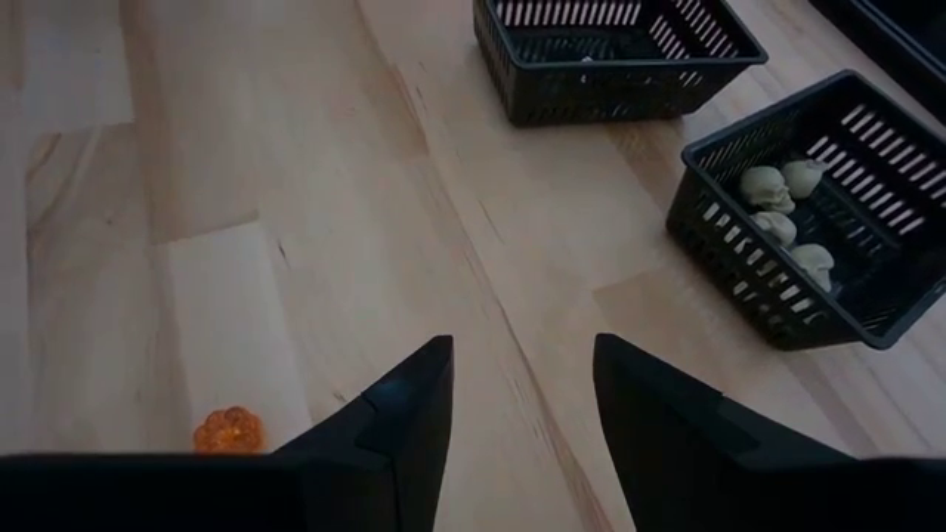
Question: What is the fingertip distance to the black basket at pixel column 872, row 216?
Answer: 29.0 cm.

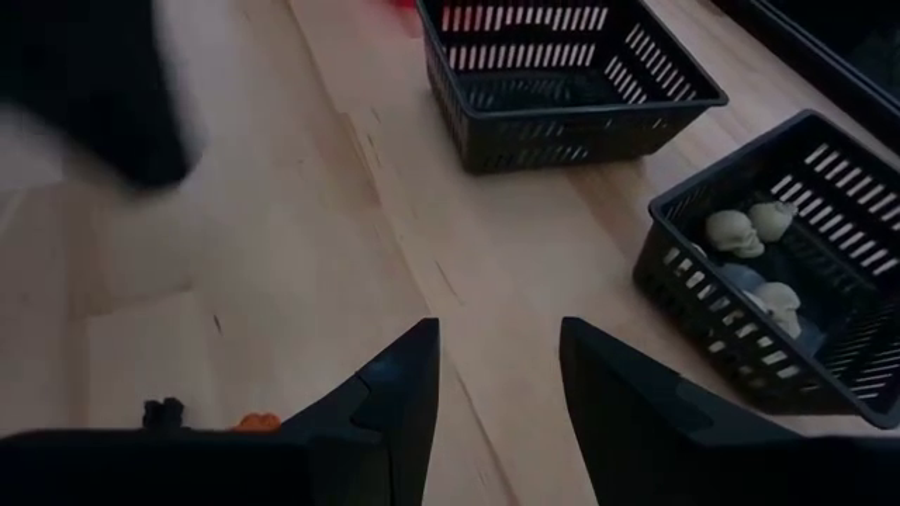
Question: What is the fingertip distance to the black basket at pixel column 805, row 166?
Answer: 25.7 cm.

